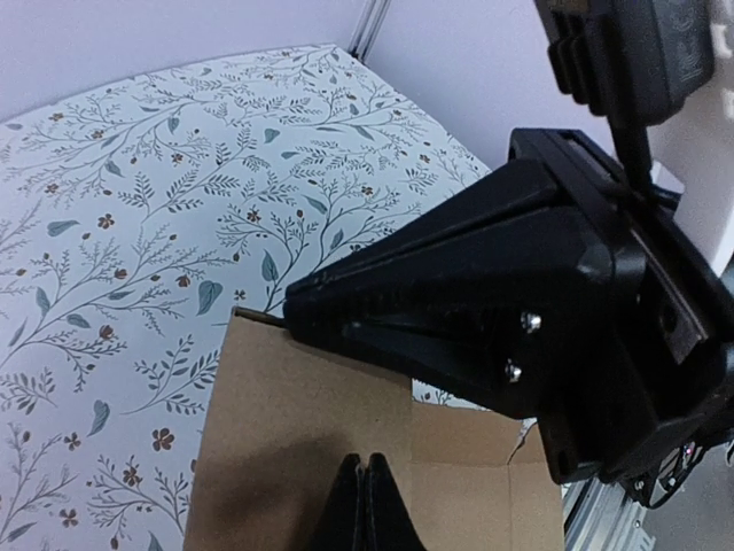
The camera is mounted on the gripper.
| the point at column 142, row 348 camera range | 25.9 cm. |
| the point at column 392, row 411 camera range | 10.9 cm. |
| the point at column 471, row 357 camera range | 11.0 cm. |
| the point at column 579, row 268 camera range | 6.9 cm. |
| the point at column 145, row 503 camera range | 20.0 cm. |
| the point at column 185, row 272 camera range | 30.6 cm. |
